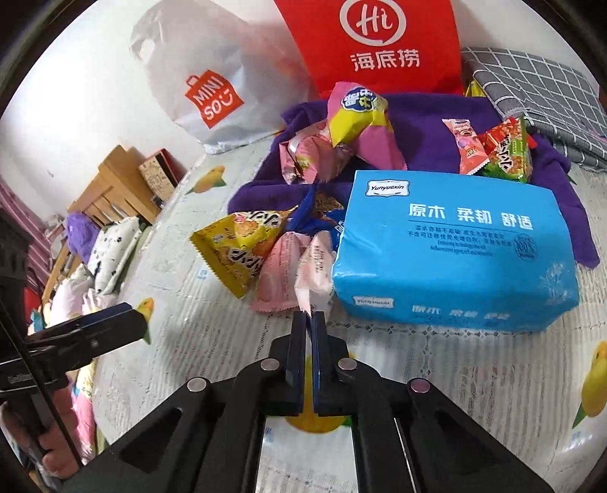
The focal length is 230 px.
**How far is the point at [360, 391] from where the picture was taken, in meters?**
roughly 0.066 meters

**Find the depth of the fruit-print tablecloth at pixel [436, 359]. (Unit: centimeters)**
roughly 12.6 centimeters

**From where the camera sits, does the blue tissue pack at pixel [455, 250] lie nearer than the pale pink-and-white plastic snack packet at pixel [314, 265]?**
yes

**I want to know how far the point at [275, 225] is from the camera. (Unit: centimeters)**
roughly 18.7 centimeters

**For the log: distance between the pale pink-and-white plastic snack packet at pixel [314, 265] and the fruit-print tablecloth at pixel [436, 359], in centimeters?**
roughly 10.2 centimeters

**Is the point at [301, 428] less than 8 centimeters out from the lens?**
no

